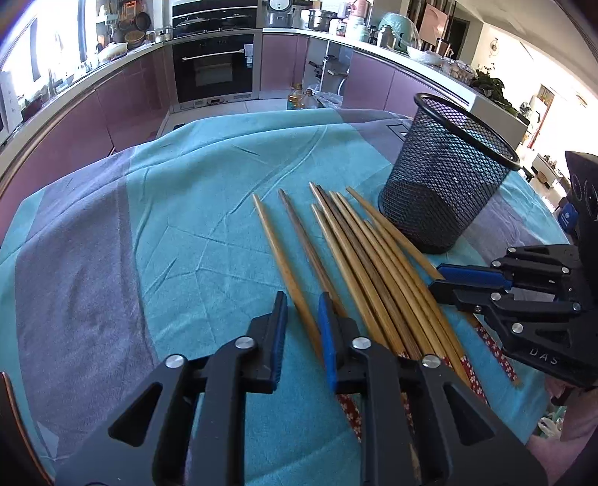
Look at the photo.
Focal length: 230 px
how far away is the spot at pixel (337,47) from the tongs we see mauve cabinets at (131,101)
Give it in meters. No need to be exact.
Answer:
The 3D distance between the tongs we see mauve cabinets at (131,101) and the spot at pixel (337,47) comes to 1.32 meters.
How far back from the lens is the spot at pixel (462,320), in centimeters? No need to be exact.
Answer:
The z-distance from the camera to the spot at pixel (462,320) is 13 centimeters.
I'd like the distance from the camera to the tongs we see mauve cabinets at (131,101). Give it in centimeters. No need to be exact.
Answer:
The camera sees the tongs we see mauve cabinets at (131,101) at a depth of 83 centimeters.
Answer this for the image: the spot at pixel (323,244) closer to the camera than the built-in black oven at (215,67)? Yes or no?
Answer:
yes
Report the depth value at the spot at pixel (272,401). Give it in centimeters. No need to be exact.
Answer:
The camera is separated from the spot at pixel (272,401) by 9 centimeters.
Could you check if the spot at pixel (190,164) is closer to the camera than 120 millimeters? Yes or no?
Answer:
no
